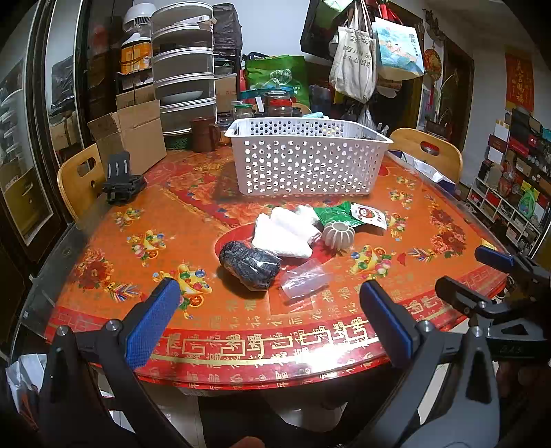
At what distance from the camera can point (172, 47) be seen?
20.56 inches

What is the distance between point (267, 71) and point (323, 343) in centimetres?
135.2

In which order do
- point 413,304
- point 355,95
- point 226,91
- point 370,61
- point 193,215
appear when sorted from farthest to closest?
point 226,91
point 355,95
point 370,61
point 193,215
point 413,304

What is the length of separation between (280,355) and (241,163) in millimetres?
291

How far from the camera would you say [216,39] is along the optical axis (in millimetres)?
838

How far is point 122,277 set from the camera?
9.26 inches

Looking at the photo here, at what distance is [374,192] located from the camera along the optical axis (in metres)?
0.421

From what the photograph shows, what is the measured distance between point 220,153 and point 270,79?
2.544 feet

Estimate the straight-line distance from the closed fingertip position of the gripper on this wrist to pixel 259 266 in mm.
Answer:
86

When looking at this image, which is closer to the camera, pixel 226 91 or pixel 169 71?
pixel 169 71

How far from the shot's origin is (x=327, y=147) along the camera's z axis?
1.069 ft

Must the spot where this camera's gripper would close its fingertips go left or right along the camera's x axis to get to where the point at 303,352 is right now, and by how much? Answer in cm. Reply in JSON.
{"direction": "right", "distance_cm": 3.3}

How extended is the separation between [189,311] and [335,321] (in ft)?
0.522

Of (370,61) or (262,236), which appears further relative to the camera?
(370,61)

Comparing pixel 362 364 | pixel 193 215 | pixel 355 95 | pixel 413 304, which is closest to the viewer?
pixel 362 364

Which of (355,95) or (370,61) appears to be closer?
(370,61)

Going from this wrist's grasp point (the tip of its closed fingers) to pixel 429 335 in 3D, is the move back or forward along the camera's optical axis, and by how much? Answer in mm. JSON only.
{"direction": "back", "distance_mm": 76}

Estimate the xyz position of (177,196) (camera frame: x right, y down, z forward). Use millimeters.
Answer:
(-192, -45, 415)

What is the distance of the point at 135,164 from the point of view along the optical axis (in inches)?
18.83

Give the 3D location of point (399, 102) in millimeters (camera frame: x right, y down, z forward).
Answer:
(796, -702, 969)

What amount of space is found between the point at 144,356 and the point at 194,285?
7.14 inches

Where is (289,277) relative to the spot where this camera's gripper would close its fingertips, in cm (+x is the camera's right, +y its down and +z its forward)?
(2.3, 3.1, 9.7)

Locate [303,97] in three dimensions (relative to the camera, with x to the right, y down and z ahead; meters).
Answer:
(0.216, -0.753, 1.159)

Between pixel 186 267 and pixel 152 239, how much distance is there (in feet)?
0.308

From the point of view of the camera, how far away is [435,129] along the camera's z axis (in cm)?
157.1

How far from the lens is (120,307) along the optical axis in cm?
19.8

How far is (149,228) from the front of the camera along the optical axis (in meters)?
0.326
